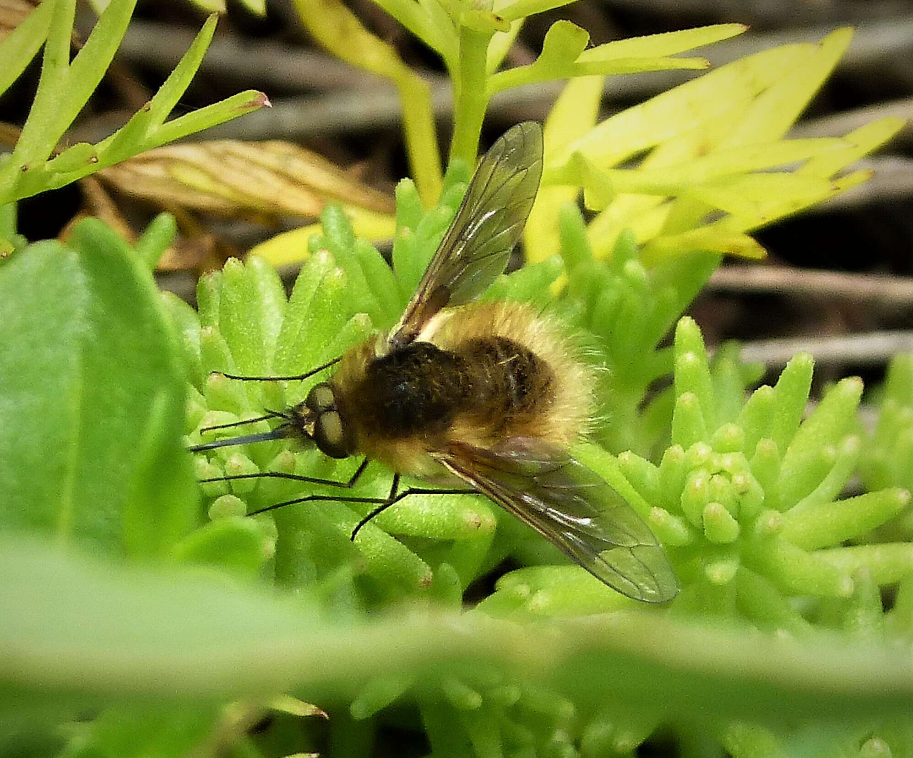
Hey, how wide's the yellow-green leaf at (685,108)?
0.2 centimetres
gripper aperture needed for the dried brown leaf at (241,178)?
0.3 centimetres
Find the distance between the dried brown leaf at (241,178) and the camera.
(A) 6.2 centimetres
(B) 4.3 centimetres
(A) 6.2 centimetres
